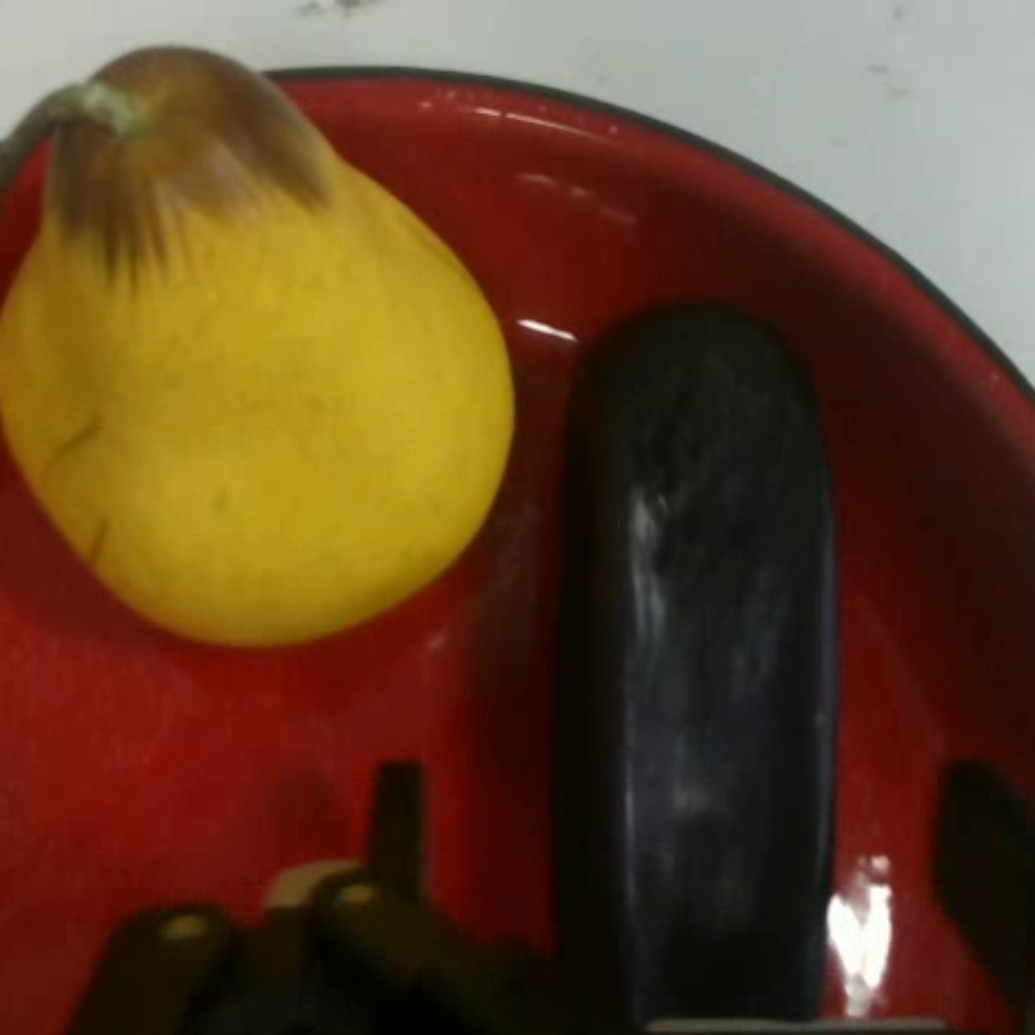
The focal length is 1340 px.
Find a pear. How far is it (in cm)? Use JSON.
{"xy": [254, 383], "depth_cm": 15.4}
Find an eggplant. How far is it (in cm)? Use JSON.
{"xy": [698, 627], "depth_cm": 18.2}
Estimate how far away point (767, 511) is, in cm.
18.6
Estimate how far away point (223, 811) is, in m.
0.200
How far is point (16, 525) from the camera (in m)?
0.205
